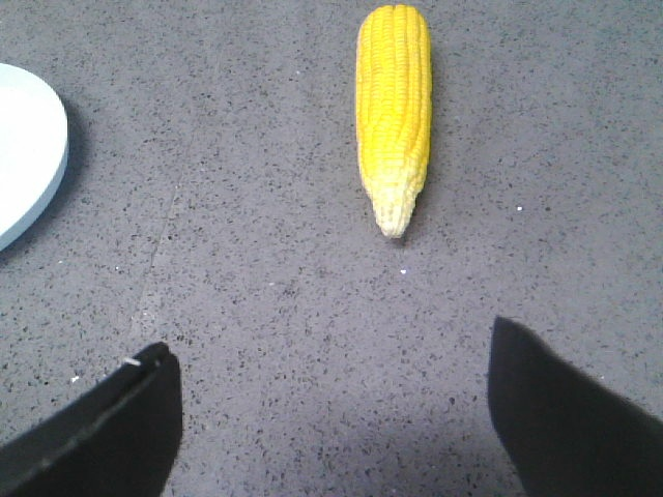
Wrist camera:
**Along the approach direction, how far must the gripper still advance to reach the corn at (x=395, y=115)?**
approximately 21.2 cm

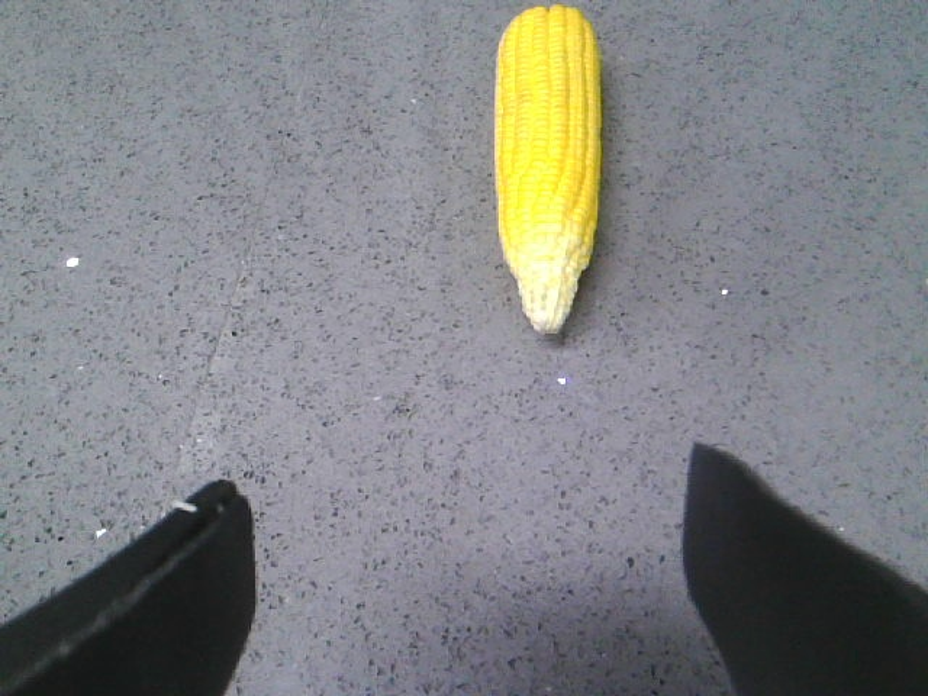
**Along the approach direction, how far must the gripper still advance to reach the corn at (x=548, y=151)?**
approximately 21.6 cm

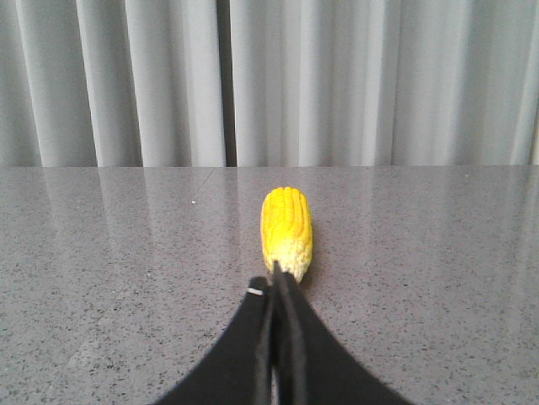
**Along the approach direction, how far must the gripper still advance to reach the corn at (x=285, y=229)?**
approximately 22.4 cm

